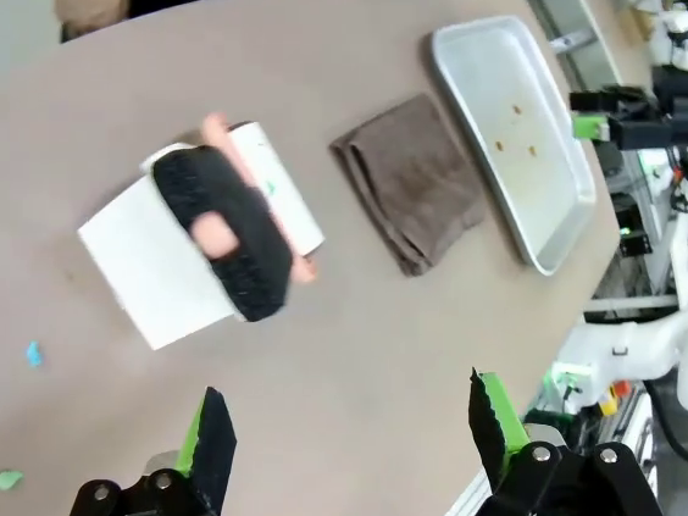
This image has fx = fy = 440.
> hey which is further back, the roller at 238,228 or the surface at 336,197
The surface at 336,197.
